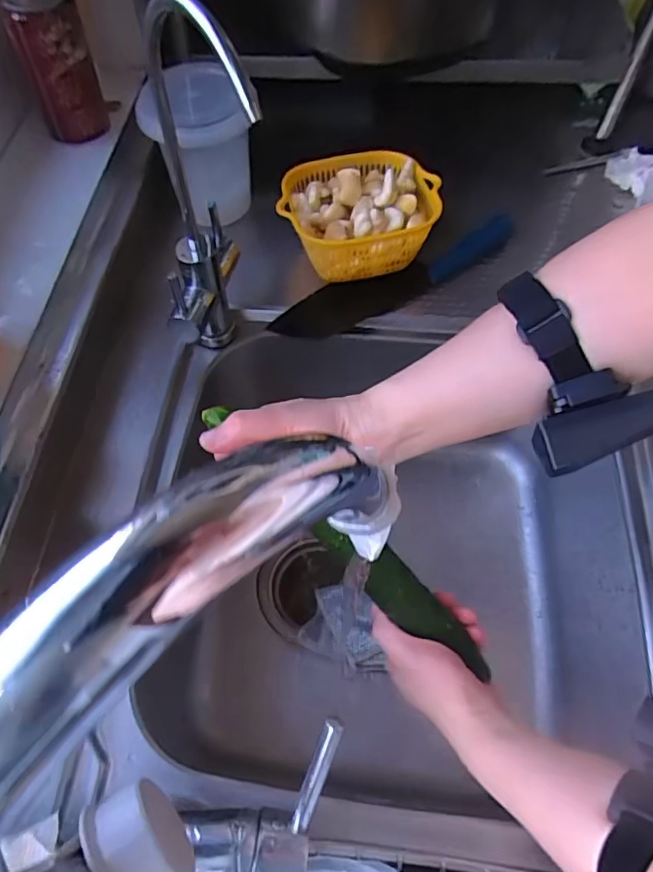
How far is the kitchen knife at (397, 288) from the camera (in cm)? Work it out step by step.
Edges: (269, 331), (512, 232)
Physical size parallel to the image plane: about 26.8 cm
Size in pixels = sqrt((512 - 269)^2 + (331 - 232)^2) = 262 px
Focal length: about 530 px
Depth = focal length * physical size / size in pixels = 530 * 26.8 / 262 = 54.2 cm
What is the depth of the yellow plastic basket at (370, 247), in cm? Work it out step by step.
Edges: (275, 209), (443, 209)
Physical size parallel to the image plane: about 16.9 cm
Size in pixels = 443 - 275 = 168 px
Depth = focal length * physical size / size in pixels = 530 * 16.9 / 168 = 53.3 cm
